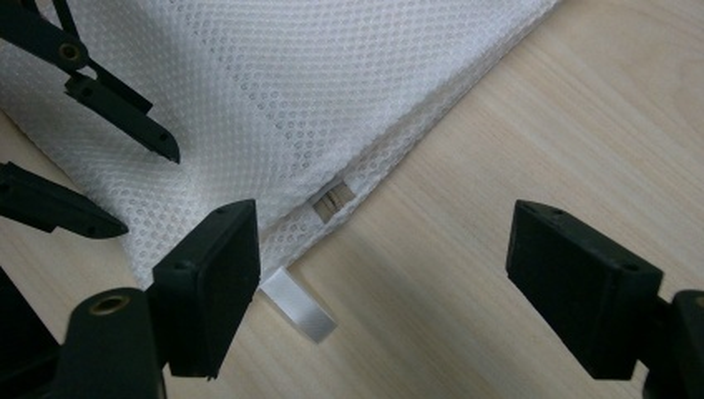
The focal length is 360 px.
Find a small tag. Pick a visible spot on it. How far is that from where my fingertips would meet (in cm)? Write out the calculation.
Where the fingertips would meet: pixel (380, 220), depth ≈ 11.2 cm
Small tag: pixel (337, 195), depth ≈ 14.6 cm
Forward = object depth − fingertip depth = 14.6 − 11.2 = 3.4 cm
Right of the fingertips ≈ -1.4 cm
Down from the fingertips ≈ -0.8 cm
Straight-line distance = √(forward² + right² + down²) = √(3.4² + (-1.4)² + (-0.8)²) = 3.8 cm
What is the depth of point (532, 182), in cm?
14.5
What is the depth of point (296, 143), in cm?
14.7
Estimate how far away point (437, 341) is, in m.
0.135
